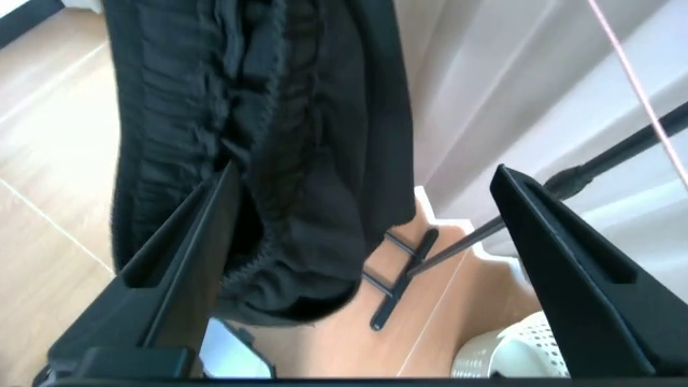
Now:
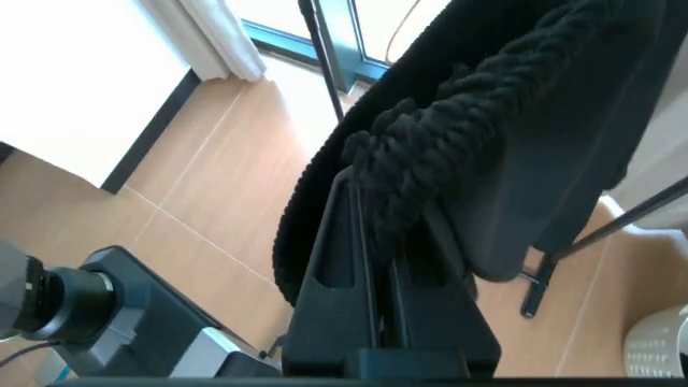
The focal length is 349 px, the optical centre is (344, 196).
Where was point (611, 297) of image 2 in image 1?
[452, 315]
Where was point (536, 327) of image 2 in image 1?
[382, 339]
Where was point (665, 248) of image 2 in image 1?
[505, 274]
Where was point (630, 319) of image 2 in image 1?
[463, 338]
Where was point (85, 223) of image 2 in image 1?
out of view
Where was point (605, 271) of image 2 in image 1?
[452, 291]
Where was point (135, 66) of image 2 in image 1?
out of view
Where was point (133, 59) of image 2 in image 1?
out of view
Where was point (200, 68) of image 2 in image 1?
out of view
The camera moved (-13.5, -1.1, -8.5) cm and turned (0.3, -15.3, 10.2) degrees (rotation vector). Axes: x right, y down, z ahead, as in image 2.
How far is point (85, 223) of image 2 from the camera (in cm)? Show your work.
Match in image 1: out of view, so can't triangulate
Estimated depth ≈ 175.8 cm
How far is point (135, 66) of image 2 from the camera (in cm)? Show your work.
Match in image 1: out of view, so can't triangulate
Estimated depth ≈ 161.4 cm
